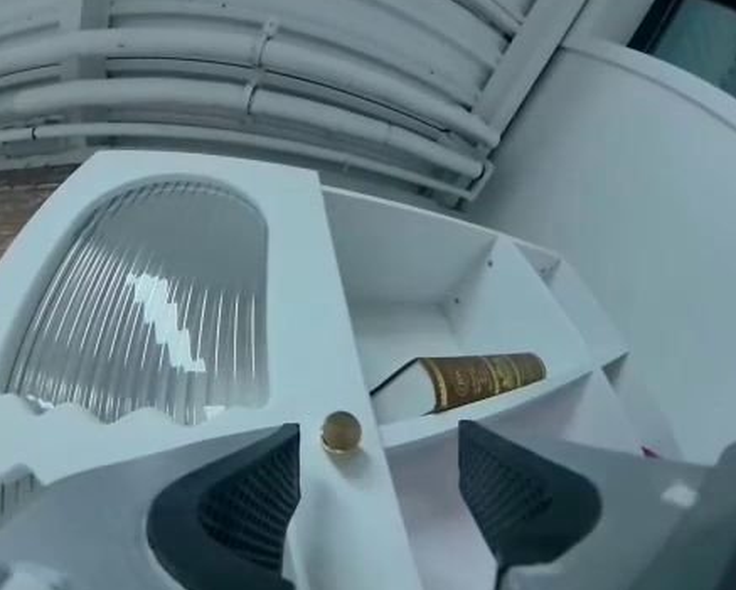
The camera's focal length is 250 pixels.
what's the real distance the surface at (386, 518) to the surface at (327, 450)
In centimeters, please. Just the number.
4.8

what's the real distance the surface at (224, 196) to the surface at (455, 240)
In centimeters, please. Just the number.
40.3

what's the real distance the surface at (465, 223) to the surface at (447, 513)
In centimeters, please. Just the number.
51.7

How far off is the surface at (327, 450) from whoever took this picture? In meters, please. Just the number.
0.123

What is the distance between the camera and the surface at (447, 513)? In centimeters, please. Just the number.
32.2

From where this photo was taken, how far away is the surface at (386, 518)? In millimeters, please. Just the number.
108

